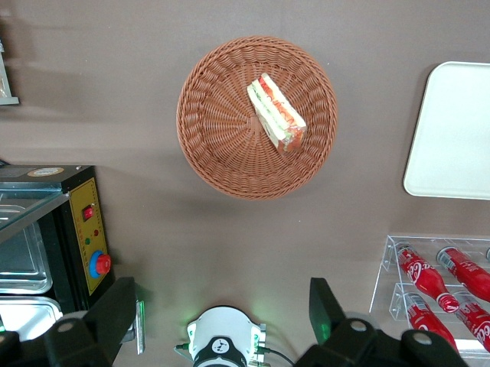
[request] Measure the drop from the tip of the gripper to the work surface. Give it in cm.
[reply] 46.7cm
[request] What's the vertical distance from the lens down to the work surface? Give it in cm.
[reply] 60.3cm
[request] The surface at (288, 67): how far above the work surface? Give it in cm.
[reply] 1.8cm
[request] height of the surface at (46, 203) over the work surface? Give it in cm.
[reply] 16.6cm
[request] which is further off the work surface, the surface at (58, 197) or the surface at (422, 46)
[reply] the surface at (58, 197)
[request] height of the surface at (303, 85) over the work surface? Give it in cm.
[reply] 1.5cm
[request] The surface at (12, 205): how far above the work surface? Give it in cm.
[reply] 13.4cm
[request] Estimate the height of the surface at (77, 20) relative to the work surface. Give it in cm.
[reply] 0.0cm
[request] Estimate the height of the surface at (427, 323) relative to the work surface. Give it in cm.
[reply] 16.2cm
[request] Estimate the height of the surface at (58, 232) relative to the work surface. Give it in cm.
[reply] 13.5cm
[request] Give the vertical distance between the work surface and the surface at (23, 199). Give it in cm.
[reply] 12.5cm
